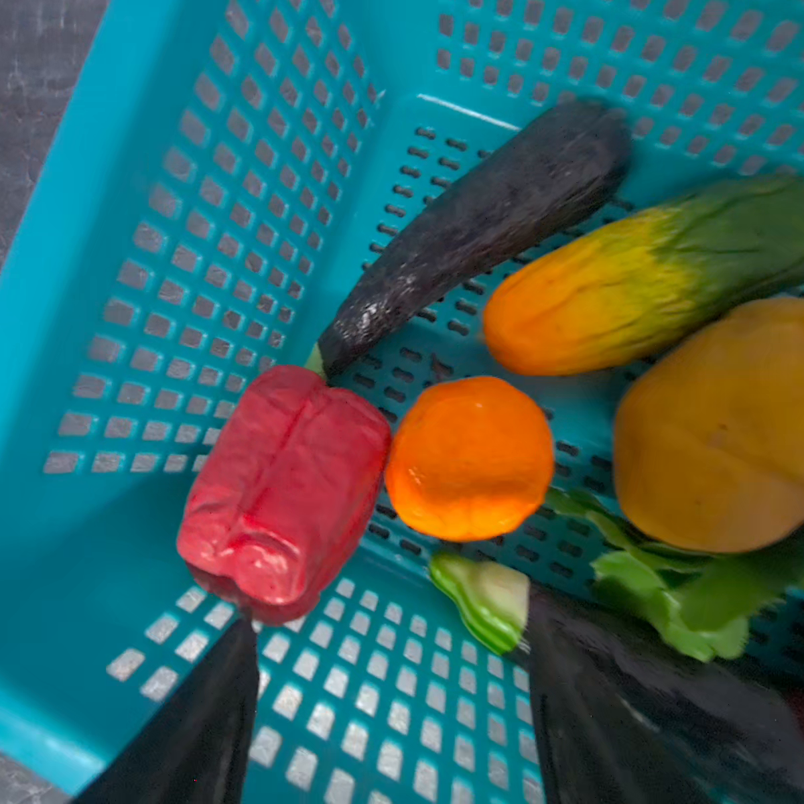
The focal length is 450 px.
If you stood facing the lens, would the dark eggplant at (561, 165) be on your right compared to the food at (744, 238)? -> yes
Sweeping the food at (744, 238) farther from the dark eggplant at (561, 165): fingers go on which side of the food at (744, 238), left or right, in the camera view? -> left
